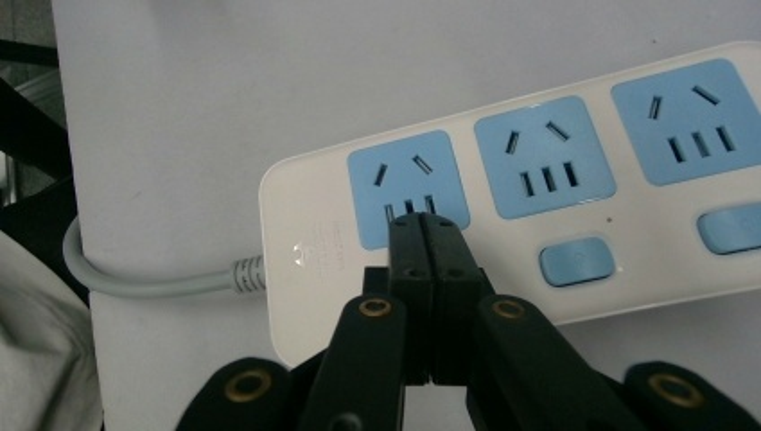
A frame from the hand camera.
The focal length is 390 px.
How much does the small blue switch at pixel <577, 263> measure along its longest side (centimetres)? Round it. Spell it out. Answer: two centimetres
Could a parallel gripper set to 3 centimetres close around the small blue switch at pixel <577, 263>? Reply YES or NO. Answer: YES
How far does the camera sit from the small blue switch at pixel <577, 263> (centimetres)? Round it. Spell it out. Answer: eleven centimetres
